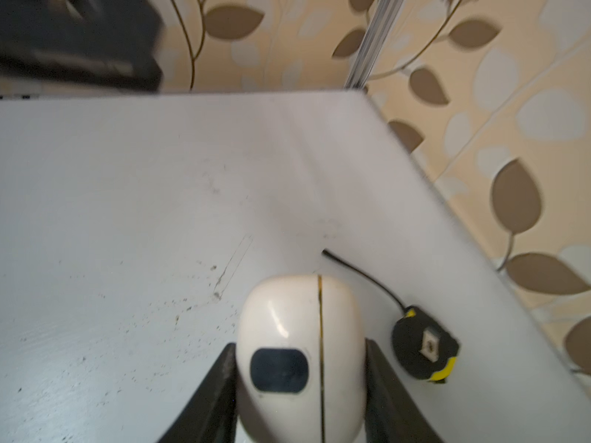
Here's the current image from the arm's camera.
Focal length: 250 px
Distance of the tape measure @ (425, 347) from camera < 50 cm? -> Yes.
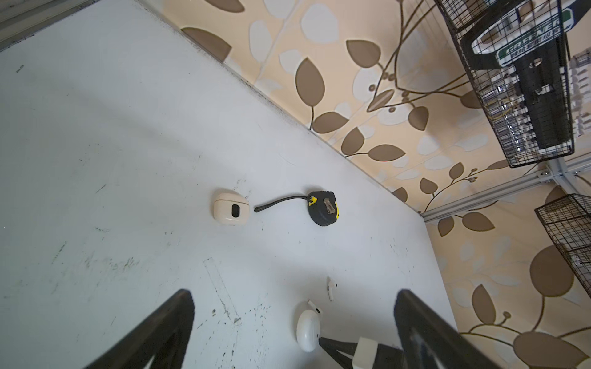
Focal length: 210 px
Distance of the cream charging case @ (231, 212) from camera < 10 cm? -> No.
